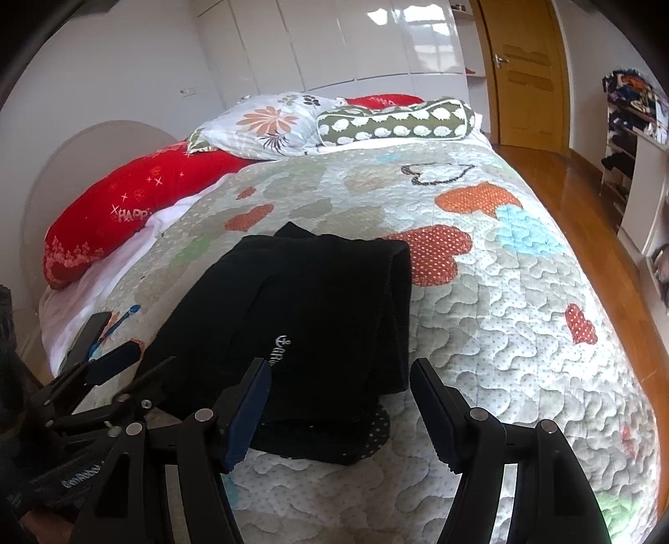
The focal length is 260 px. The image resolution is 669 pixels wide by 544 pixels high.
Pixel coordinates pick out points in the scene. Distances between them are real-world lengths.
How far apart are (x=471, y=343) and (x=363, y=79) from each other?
2.155 m

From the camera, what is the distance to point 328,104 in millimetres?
734

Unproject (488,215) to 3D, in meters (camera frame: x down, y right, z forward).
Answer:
(-0.091, 0.171, 0.244)

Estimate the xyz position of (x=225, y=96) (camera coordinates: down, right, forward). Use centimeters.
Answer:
(-191.5, -106.0, 175.3)

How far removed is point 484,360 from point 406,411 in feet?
0.206

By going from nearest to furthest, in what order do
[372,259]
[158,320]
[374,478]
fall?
1. [374,478]
2. [372,259]
3. [158,320]

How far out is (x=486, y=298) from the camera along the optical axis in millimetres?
182

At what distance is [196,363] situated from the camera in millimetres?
156

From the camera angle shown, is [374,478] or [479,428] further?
[374,478]

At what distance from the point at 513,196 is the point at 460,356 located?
24.5 centimetres

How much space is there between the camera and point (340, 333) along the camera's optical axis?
156mm

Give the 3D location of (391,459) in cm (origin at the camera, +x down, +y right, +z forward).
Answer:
(9.1, 3.1, 12.1)

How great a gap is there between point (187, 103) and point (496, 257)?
8.053ft

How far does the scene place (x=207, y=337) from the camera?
0.560 ft

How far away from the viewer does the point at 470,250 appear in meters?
0.219

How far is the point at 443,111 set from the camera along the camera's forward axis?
45.4 cm

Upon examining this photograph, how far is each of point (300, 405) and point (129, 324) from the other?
324mm

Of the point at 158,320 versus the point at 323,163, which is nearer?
the point at 158,320

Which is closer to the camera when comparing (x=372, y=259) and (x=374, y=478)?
(x=374, y=478)

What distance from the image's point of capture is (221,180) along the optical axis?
68.8cm

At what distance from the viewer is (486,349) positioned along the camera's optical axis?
0.504 feet

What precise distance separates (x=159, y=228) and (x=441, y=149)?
753 mm

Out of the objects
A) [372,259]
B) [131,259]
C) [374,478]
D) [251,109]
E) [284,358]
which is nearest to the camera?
[374,478]
